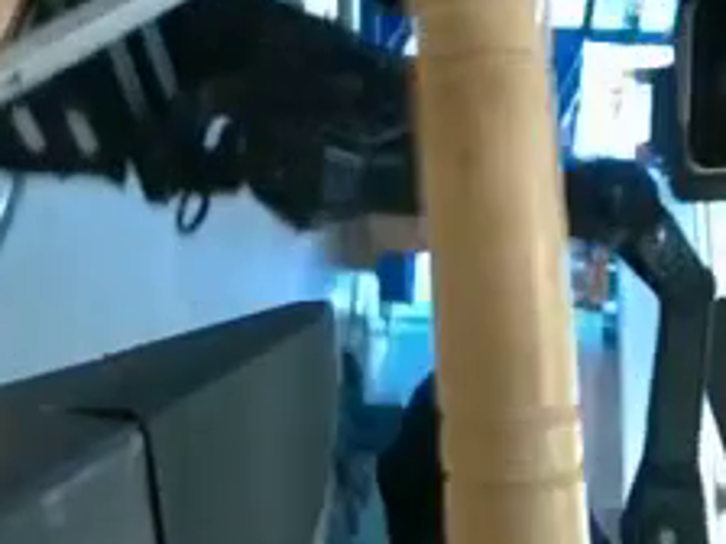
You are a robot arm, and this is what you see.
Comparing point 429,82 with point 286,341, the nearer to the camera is point 286,341.
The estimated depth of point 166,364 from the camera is 84 mm.
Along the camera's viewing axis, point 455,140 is 132 mm out.
